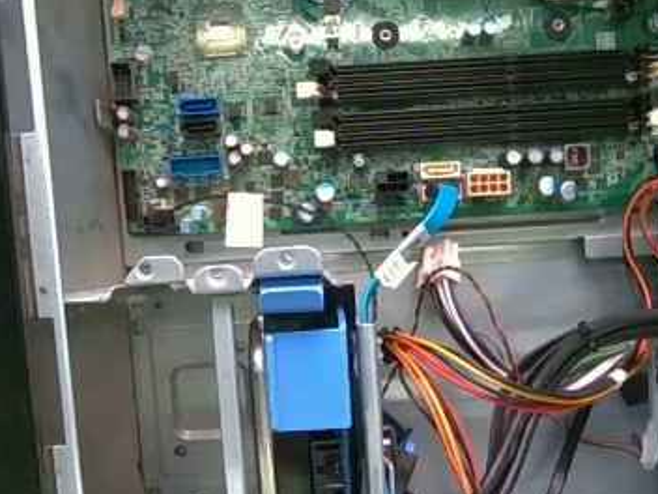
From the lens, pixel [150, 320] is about 0.348 m away.
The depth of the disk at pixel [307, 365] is 0.192 m.
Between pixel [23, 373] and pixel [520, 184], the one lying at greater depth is pixel [520, 184].
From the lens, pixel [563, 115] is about 0.334 m away.
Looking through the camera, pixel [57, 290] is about 0.182 m away.
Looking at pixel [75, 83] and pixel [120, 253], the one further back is pixel [120, 253].
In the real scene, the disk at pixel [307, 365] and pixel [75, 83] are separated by 0.161 m, point to point.
